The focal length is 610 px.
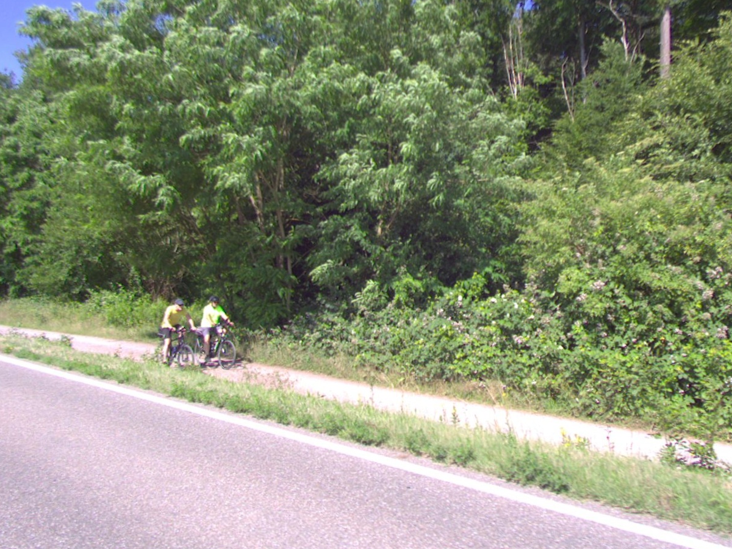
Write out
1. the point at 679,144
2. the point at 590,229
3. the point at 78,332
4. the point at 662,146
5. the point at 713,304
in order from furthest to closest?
the point at 78,332
the point at 662,146
the point at 679,144
the point at 590,229
the point at 713,304

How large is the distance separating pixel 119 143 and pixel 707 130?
49.1ft

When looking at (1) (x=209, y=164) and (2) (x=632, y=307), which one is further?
(1) (x=209, y=164)

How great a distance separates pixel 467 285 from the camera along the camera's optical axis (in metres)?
15.9

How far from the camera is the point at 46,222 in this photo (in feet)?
120

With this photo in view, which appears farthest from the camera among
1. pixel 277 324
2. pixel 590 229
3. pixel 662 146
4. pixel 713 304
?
pixel 277 324

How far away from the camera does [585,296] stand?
11796 mm

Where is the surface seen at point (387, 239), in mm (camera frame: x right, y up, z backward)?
(640, 958, -16924)

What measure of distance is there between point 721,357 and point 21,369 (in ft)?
40.0

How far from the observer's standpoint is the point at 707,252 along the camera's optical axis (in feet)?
37.7

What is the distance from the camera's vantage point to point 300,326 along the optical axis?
18.5 m

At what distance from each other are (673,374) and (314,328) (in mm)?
9806

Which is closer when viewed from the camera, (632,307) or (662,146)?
(632,307)

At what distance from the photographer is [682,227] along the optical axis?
11512 millimetres

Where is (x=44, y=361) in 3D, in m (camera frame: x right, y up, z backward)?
(-5.69, -1.51, -11.42)

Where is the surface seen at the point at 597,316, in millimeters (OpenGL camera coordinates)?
(4583, -821, -11688)

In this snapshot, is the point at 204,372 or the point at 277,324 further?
the point at 277,324

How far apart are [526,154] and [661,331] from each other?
19.4 ft

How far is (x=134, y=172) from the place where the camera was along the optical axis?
47.4 ft

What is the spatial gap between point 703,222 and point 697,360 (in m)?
3.30

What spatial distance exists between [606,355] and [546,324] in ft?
5.58

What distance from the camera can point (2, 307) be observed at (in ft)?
110

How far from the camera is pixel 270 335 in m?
18.1
